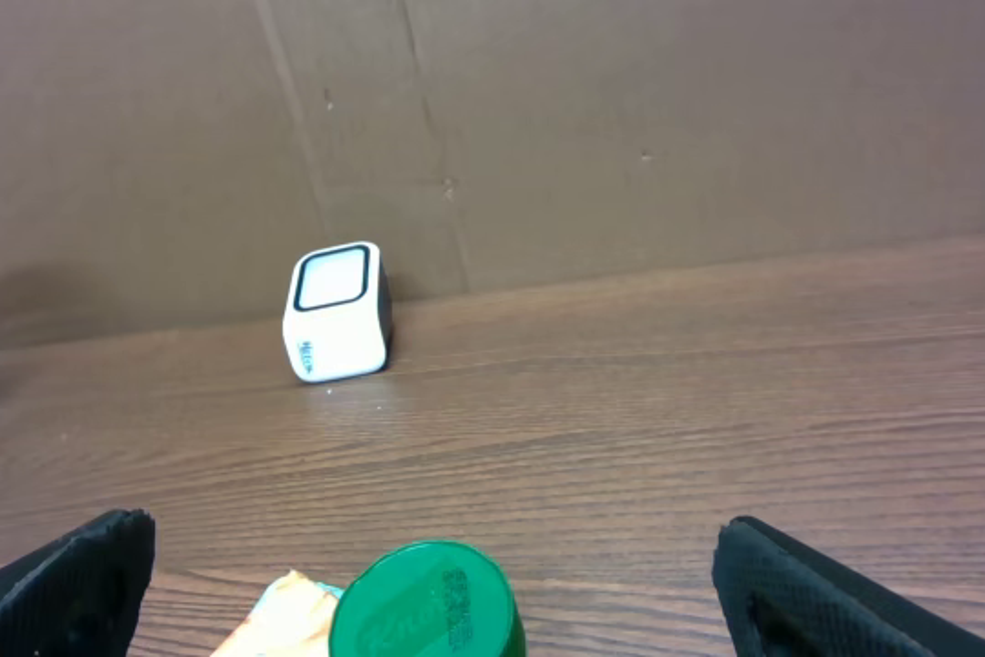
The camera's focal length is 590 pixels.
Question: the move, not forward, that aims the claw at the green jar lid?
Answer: Just 0.1 in left and 4.0 in down.

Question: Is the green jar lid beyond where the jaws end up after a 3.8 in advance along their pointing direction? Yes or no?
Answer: No.

